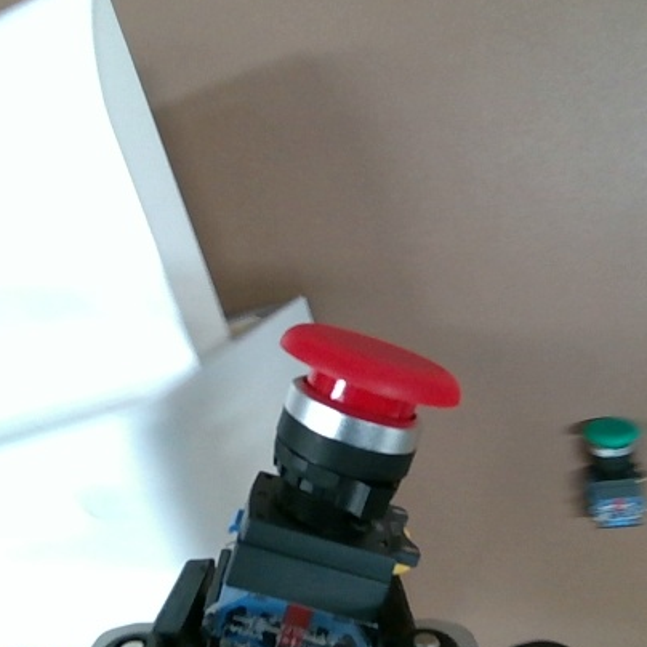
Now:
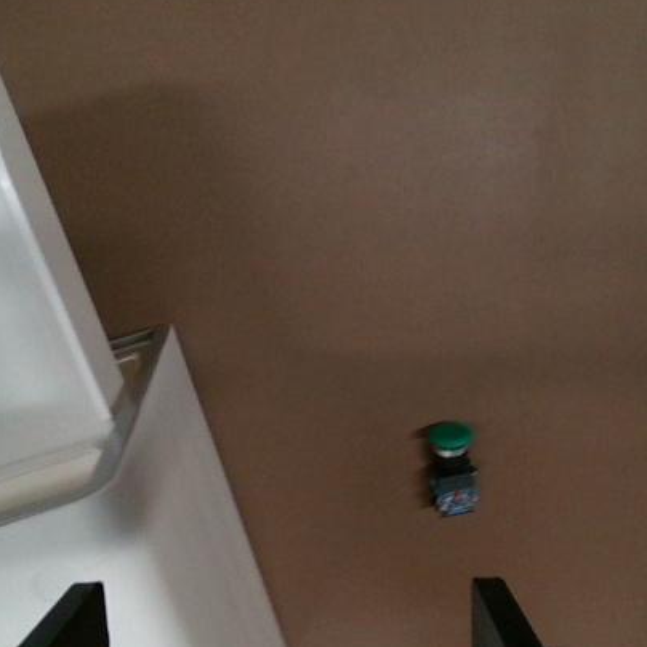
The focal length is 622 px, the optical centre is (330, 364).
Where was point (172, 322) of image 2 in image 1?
[305, 294]
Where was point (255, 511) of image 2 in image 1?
hidden
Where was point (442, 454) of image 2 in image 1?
[601, 453]
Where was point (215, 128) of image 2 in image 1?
[351, 95]
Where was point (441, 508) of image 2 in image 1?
[597, 517]
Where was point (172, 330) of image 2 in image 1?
[302, 300]
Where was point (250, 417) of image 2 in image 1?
hidden
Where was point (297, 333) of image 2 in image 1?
[433, 309]
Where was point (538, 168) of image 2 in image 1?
out of view
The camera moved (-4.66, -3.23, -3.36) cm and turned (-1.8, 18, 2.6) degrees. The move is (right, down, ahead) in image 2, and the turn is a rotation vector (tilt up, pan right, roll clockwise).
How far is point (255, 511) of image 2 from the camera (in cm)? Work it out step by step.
Match in image 1: hidden, so can't triangulate
Estimated depth ≈ 55.2 cm
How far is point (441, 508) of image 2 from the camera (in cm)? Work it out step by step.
Match in image 1: (597, 517)
Lens distortion: small
Without the rotation = (597, 517) rotated by (1.8, -18, -2.6) degrees = (392, 478)
Shift in x = 392 - 441 = -49 px
Pixels from centre = 392 - 330 = 62 px
Depth = (focal length · move right - pixels from centre · move ahead) / shift = (622 · (-4.66) - 62 · (-3.36)) / (-49) = (-2898.52 - (-208.32)) / (-49) = -2690.2 / (-49) = 54.9 cm
